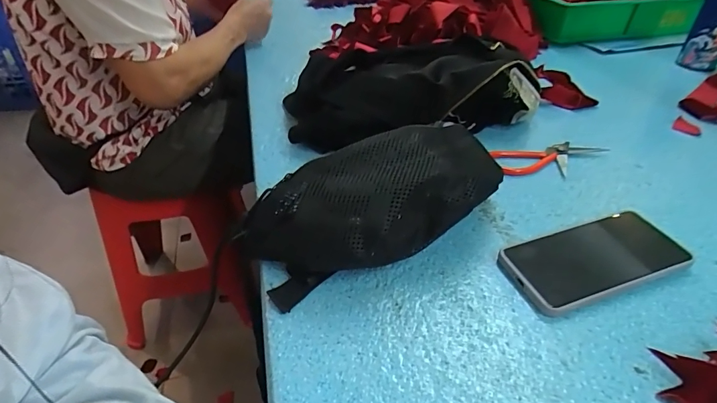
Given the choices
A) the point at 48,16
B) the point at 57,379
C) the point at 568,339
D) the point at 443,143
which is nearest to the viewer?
the point at 57,379

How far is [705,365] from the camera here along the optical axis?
288 millimetres

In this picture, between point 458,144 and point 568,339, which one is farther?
point 458,144

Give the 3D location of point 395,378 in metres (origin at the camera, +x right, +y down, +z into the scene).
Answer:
(0.027, 0.131, 0.311)

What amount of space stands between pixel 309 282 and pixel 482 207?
210 millimetres

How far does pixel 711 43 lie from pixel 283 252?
79.3 cm

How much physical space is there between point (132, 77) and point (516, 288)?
59.2 cm

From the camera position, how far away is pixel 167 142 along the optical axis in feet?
2.505

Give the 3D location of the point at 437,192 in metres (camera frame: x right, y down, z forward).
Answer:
(0.068, -0.008, 0.360)

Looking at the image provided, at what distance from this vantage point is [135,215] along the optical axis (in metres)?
0.893

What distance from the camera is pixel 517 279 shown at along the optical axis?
0.375 meters

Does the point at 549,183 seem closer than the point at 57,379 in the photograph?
No

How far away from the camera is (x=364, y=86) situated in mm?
548

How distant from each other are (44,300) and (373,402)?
234 mm

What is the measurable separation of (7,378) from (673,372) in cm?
43.4

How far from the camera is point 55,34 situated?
61.4 centimetres

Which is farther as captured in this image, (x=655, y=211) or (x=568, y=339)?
(x=655, y=211)

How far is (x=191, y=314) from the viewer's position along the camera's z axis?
1208 mm

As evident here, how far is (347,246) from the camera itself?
34.2 cm

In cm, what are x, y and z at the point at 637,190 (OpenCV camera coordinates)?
(31.7, -1.3, 47.9)

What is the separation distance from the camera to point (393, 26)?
2.463 ft

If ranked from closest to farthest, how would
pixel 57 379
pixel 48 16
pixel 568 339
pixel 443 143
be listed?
pixel 57 379, pixel 568 339, pixel 443 143, pixel 48 16

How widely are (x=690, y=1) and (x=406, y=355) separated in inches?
35.51
